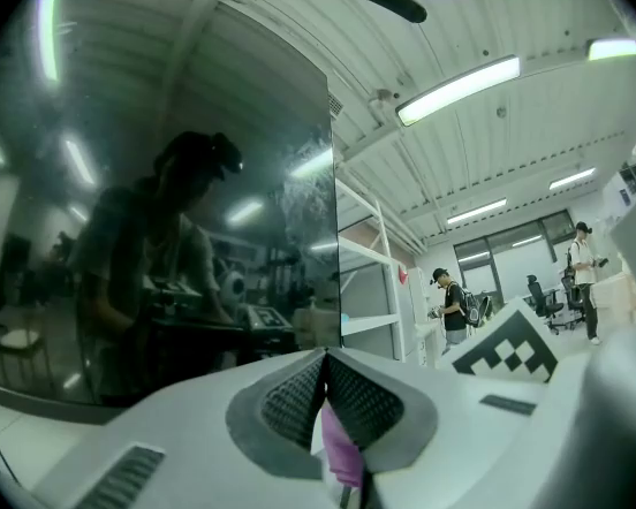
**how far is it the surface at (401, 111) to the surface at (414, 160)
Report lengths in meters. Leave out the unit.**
1.17

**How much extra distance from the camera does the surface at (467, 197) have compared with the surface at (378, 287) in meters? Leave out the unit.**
1.06

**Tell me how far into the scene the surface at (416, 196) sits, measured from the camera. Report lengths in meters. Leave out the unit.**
2.73

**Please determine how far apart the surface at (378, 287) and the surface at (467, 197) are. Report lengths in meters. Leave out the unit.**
2.68

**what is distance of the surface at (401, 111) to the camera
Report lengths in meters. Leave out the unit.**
1.07

